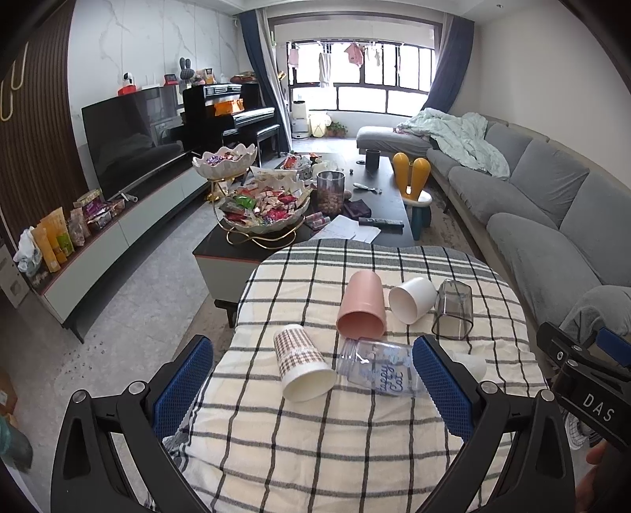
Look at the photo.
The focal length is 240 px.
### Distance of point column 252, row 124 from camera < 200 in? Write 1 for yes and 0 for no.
1

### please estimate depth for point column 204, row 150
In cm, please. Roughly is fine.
202 cm.

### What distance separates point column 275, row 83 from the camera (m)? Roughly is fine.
2.60 m.

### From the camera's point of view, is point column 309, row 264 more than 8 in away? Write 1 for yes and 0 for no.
1

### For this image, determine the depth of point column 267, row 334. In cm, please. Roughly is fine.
38 cm.

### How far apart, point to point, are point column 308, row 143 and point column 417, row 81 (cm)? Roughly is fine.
250 cm.

